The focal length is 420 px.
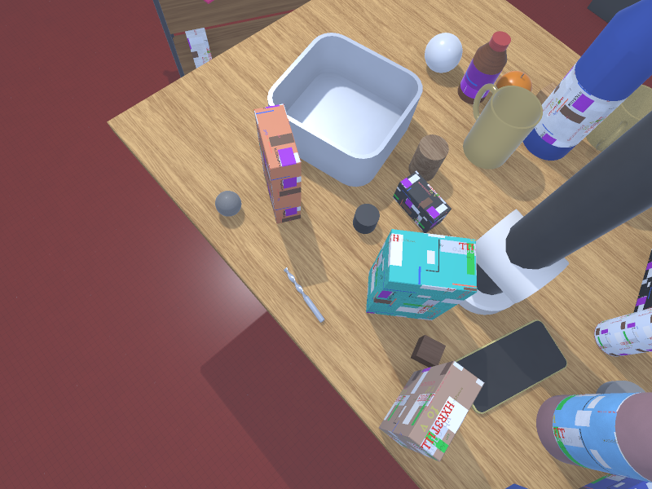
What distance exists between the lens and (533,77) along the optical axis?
801 millimetres

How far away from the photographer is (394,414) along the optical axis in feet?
1.74

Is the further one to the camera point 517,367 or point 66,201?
point 66,201

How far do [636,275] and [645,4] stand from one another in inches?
15.46

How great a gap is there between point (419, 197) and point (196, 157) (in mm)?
371

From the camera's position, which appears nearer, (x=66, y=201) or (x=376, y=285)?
(x=376, y=285)

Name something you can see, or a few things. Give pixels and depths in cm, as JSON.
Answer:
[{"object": "box", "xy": [420, 202], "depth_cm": 63.2}]

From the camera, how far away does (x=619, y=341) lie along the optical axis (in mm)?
575

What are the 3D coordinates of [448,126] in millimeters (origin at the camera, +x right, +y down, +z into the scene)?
(220, -211, 748)

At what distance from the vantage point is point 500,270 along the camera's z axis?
516mm

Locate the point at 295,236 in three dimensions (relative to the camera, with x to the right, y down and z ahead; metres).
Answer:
(-0.048, -0.012, 0.655)

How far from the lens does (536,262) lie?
47.8 centimetres

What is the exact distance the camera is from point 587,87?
0.59 m

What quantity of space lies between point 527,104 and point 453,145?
0.425 ft

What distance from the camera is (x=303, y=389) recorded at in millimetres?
1329

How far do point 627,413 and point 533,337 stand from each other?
0.19m

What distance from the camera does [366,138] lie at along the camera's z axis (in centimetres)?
72.5

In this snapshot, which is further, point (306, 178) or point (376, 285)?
point (306, 178)
